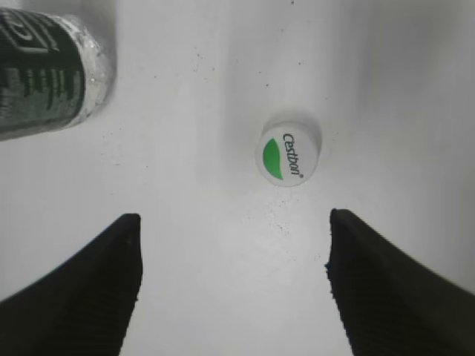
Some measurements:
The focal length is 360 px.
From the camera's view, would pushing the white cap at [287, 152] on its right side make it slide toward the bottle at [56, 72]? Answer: Yes
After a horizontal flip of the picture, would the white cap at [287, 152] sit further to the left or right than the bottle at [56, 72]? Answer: Left
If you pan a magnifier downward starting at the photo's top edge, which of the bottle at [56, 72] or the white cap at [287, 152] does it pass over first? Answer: The bottle
